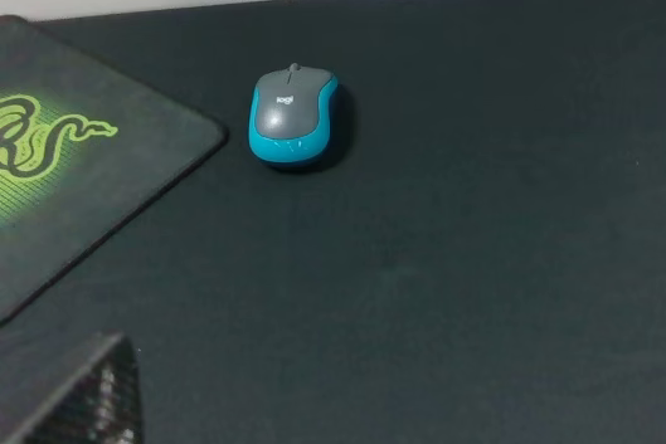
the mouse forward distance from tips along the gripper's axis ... 379 millimetres
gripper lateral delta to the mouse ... Left 65 millimetres
